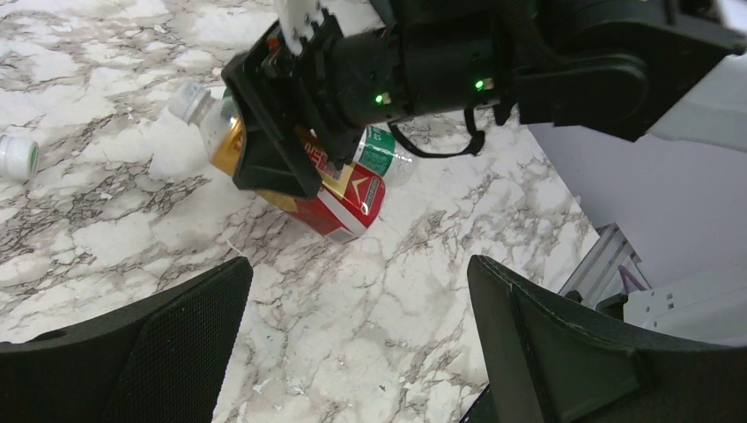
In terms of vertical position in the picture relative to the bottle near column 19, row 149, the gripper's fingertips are further down.
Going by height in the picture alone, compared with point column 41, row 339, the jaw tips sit higher.
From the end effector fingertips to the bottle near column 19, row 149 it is 339 millimeters.
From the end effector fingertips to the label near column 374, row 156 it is 301 millimeters.
